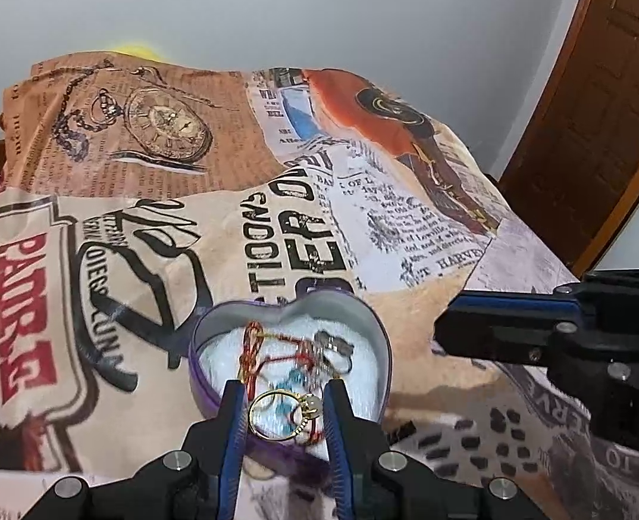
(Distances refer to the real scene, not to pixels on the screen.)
The estimated distance from point (410,167) to point (350,497) is 52.9 centimeters.
Of the pair point (536,153) and point (410,167), the one farther out is point (536,153).
From the lens, point (109,144) is about 35.9 centimeters away.
Weighing point (228,234) against point (350,497) for camera distance, the nearer is point (350,497).
